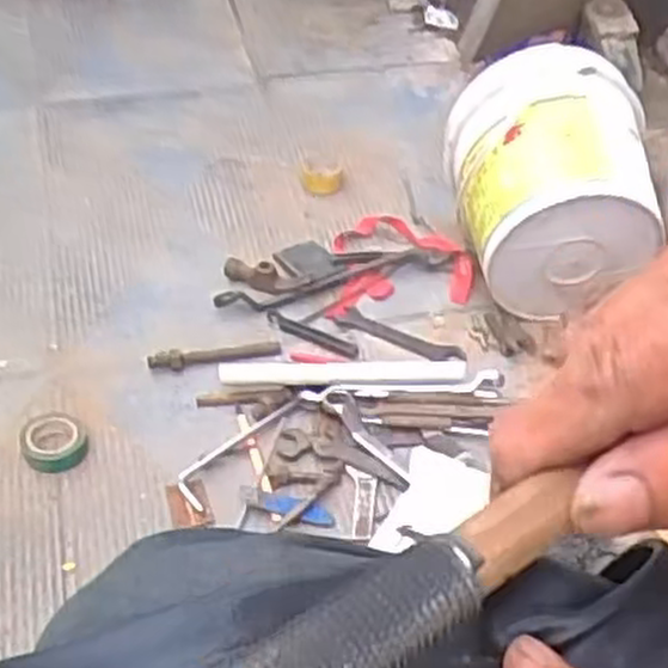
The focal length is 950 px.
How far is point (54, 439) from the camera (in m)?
0.84
